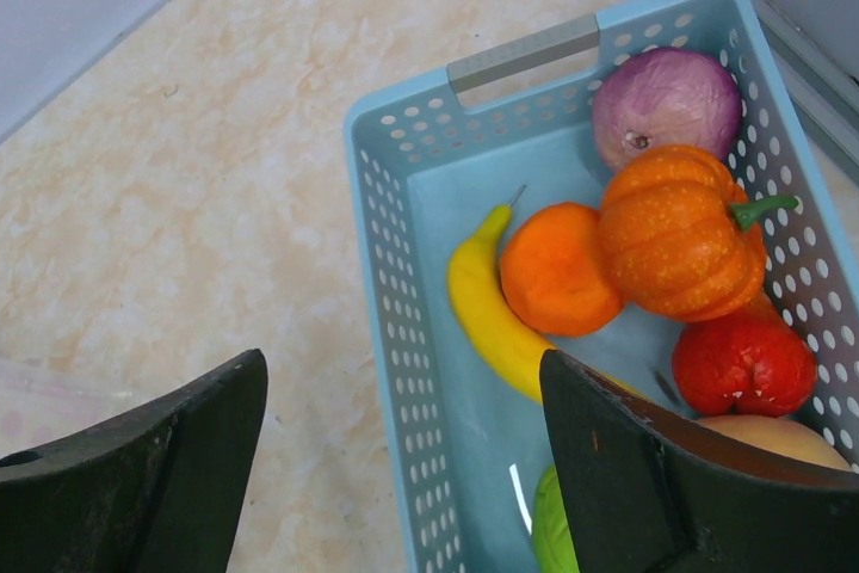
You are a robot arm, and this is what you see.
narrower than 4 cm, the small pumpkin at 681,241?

nope

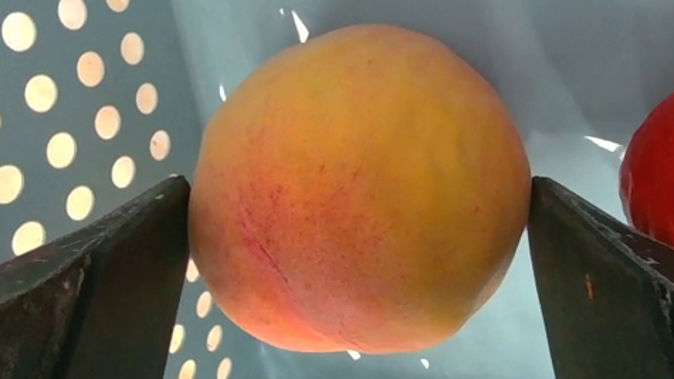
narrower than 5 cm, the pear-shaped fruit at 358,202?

nope

